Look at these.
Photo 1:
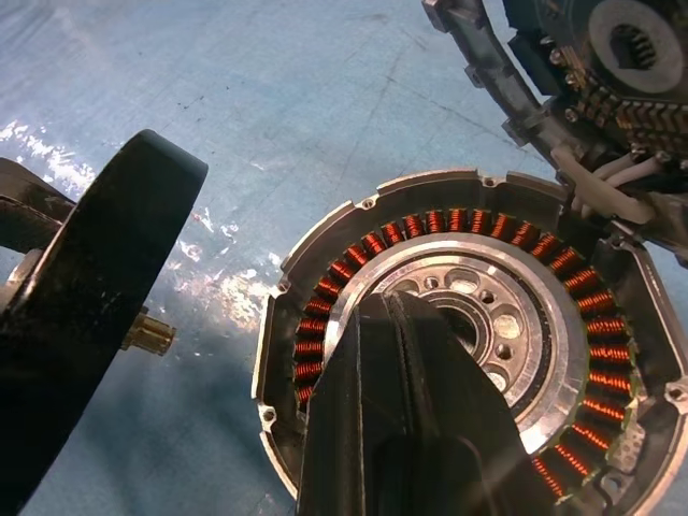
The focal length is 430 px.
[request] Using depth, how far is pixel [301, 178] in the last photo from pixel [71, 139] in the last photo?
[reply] ~170mm
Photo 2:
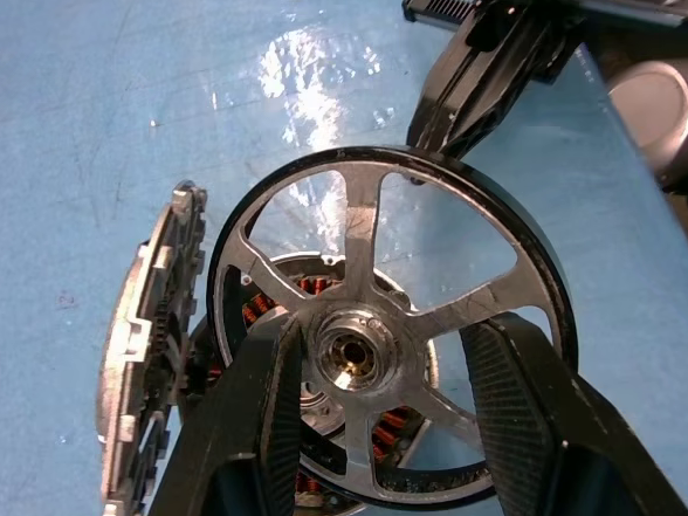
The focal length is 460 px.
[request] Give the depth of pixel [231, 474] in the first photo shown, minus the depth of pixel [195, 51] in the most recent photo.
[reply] -128mm
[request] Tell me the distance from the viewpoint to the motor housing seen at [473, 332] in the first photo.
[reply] ~103mm
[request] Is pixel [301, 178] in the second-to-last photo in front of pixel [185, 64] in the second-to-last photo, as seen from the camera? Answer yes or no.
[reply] yes
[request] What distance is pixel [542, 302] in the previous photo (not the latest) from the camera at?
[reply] ~100mm
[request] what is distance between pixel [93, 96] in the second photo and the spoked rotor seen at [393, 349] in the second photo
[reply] ~240mm
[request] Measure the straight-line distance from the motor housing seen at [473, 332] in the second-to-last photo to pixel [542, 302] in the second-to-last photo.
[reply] ~18mm
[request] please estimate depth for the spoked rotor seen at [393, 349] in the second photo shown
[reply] ~98mm
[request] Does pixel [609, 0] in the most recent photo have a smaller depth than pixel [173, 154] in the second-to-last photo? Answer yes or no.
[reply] no
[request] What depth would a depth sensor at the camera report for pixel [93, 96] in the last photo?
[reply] ~251mm
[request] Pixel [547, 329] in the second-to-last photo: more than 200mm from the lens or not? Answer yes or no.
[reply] no
